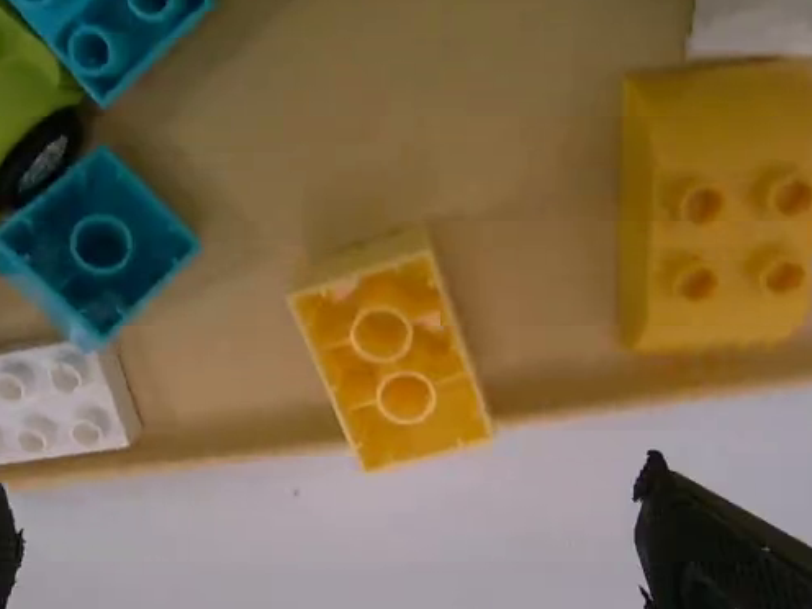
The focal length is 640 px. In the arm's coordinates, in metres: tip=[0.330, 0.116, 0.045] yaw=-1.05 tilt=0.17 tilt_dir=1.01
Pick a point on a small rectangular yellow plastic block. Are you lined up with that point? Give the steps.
Small rectangular yellow plastic block: at (392, 359)
Going straight down, the gripper lands at: (344, 367)
Gap right in the picture ≈ 0.010 m
Gap up in the picture ≈ 0.003 m
Picture right, in the arm's axes = (cos(yaw), sin(yaw)) = (cos(-1.05), sin(-1.05)) = (0.498, -0.867)
Picture up, in the arm's axes = (-sin(yaw), cos(yaw)) = (0.867, 0.498)
Move = gap right × picture right + gap up × picture up = 0.010 × (0.498, -0.867) + 0.003 × (0.867, 0.498) = (0.008, -0.007) m
Target = tip + move = (0.330, 0.116) + (0.008, -0.007) = (0.338, 0.109) m
Length of the move = √(0.008² + (-0.007)²) = 0.011 m
Lined up (within 0.02 m)? 0.011 < 0.02, so yes
